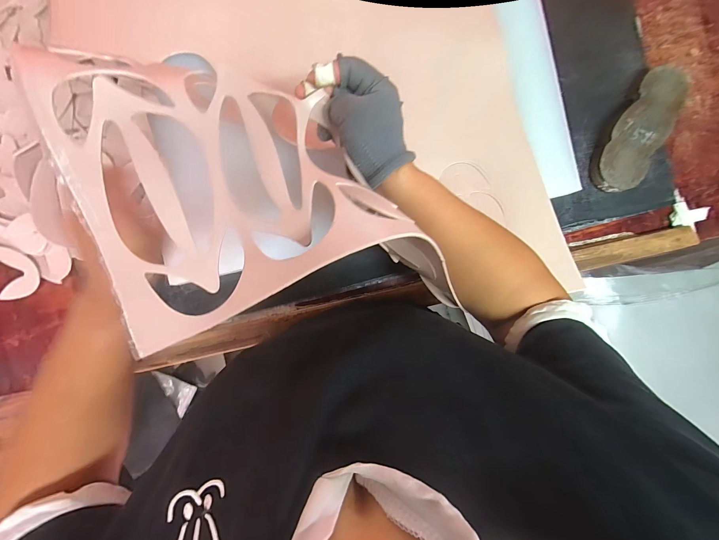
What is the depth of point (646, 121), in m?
0.44
